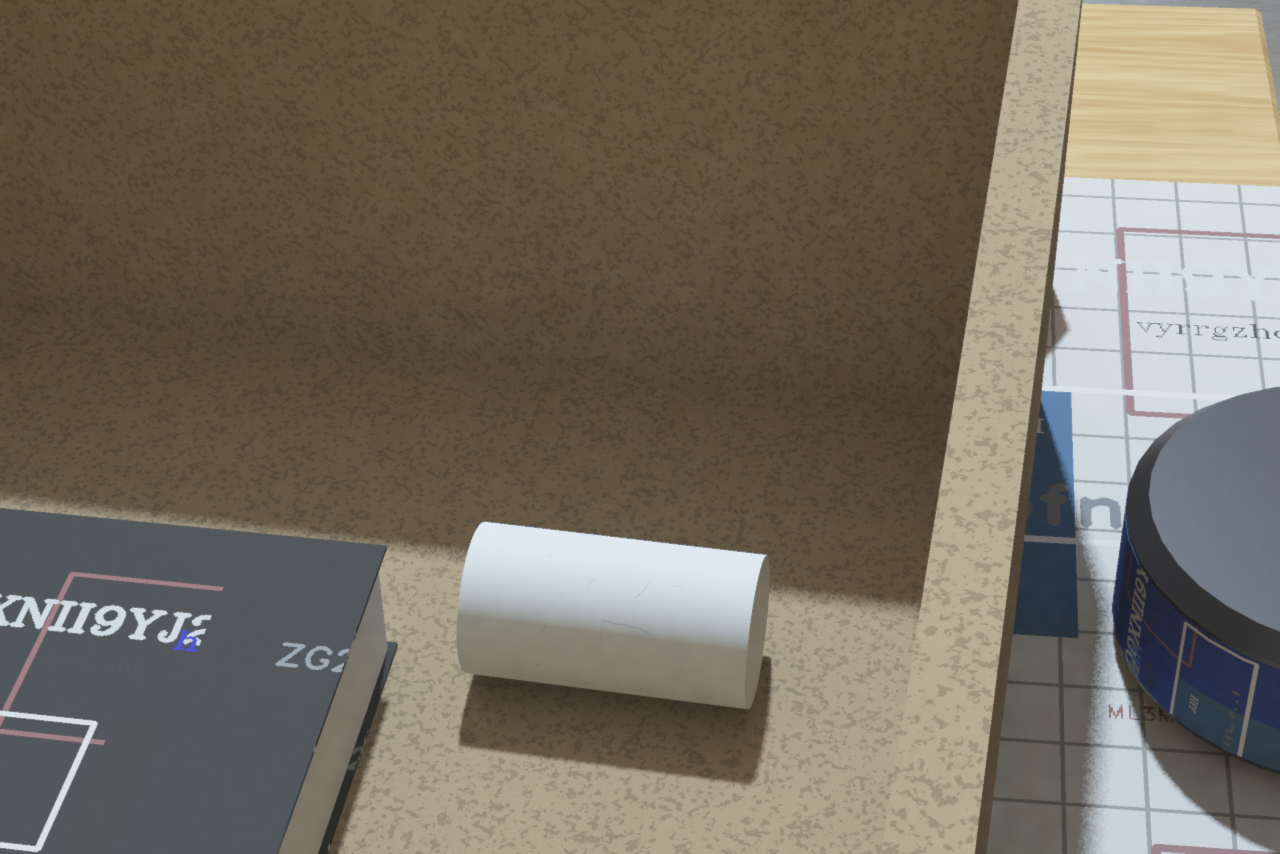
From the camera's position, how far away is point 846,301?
0.543 metres

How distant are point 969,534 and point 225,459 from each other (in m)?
0.240

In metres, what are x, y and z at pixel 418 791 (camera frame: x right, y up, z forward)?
(-0.041, -0.068, 0.473)

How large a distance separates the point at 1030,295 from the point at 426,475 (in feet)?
0.611

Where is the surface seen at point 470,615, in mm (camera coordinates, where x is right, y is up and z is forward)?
(-32, -36, 477)

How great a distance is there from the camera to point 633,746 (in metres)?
0.481

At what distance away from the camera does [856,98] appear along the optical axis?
0.510m

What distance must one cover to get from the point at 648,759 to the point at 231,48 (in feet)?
0.577

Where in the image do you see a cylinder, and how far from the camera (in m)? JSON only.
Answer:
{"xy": [613, 614], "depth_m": 0.472}

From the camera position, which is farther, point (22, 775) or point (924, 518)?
point (924, 518)

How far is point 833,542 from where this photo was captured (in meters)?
0.524

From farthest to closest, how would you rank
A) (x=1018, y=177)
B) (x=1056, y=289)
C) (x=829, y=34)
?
1. (x=1056, y=289)
2. (x=829, y=34)
3. (x=1018, y=177)

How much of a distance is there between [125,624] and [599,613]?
8.8 cm

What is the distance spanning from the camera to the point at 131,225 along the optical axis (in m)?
0.568

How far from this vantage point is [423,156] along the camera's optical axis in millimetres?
540

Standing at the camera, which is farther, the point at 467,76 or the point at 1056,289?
the point at 1056,289

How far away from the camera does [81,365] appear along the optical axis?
1.886 ft

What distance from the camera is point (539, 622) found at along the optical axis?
1.557ft
